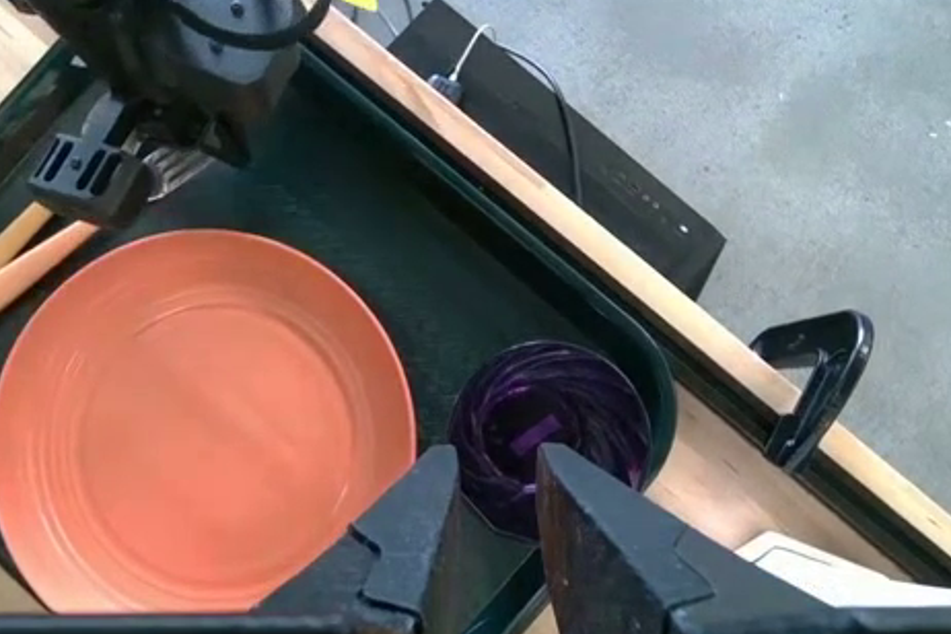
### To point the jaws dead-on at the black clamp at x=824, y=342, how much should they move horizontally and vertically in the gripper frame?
You'd move 8.5 in to the right and 2.9 in down.

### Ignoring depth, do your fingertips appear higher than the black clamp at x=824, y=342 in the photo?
No.

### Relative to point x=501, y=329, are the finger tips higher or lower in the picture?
In the picture, the finger tips appear lower than point x=501, y=329.

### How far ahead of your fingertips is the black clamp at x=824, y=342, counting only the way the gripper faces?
Looks like 10.9 in.

